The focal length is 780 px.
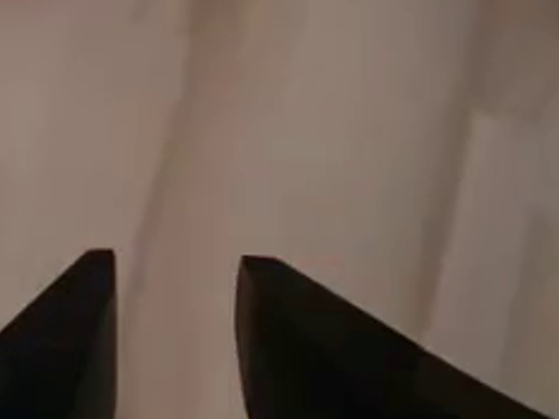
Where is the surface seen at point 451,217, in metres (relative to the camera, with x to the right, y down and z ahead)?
(0.071, 0.003, 0.354)

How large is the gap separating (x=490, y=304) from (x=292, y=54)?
0.480 ft

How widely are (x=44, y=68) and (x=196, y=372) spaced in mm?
123

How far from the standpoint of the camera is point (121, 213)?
27.0cm

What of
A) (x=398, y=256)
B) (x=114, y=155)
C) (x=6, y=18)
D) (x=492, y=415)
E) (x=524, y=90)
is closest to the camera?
(x=492, y=415)

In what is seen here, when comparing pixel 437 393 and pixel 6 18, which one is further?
pixel 6 18

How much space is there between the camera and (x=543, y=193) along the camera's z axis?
38.2cm

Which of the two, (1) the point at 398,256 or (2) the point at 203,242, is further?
(1) the point at 398,256

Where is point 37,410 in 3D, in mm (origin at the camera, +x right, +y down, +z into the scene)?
(-20, 16, 62)

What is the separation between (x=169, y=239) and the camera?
281mm

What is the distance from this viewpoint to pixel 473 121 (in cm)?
35.7

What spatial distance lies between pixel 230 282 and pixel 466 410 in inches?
9.06

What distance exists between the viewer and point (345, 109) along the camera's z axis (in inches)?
12.60

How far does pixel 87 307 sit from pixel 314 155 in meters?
0.234

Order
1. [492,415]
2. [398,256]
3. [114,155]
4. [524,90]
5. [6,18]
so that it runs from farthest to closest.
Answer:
[524,90], [398,256], [114,155], [6,18], [492,415]

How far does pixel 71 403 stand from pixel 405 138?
0.286 m

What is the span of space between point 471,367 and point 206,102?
171 mm

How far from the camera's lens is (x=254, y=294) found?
96 mm

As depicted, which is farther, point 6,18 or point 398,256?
point 398,256

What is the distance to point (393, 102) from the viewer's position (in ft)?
1.092

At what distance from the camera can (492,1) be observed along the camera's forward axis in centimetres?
35.9

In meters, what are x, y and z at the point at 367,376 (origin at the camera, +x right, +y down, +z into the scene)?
(0.007, 0.015, 0.074)

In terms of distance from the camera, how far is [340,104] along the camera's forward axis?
1.045 ft
